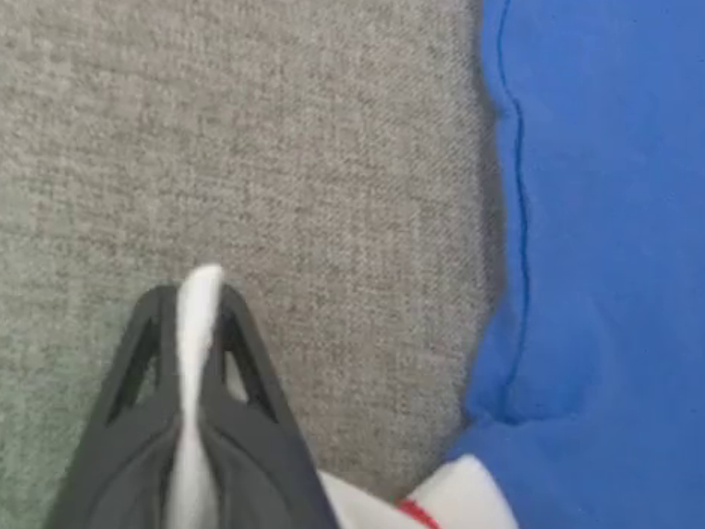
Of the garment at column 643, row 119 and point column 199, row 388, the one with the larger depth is the garment at column 643, row 119.
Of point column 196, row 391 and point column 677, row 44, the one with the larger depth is point column 677, row 44.
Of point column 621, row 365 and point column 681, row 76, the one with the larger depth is point column 681, row 76.
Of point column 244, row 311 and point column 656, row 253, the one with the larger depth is point column 656, row 253.
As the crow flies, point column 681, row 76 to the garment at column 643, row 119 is 0.02 metres.
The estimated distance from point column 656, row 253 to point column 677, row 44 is 0.06 metres.
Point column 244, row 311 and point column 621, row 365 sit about 0.08 metres from each other.
